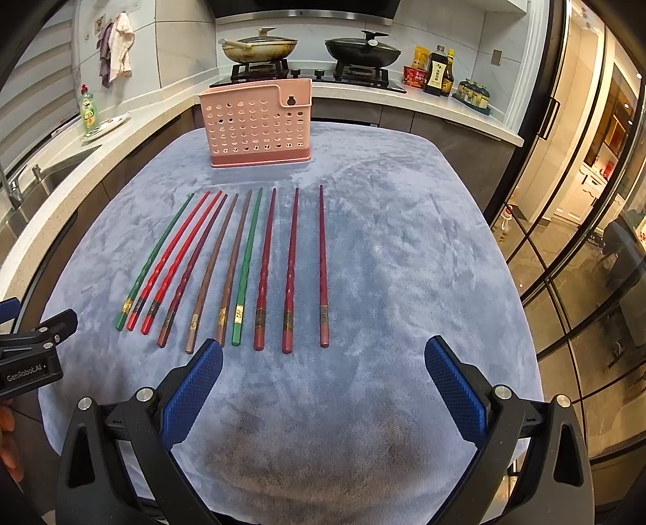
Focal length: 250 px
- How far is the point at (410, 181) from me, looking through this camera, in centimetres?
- 39.3 cm
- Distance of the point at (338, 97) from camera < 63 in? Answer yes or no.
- yes
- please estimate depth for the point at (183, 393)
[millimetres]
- 68 mm
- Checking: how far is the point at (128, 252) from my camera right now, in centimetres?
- 26.9 cm
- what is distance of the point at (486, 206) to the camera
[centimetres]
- 102.8 cm
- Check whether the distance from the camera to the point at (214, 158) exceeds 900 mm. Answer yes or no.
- no
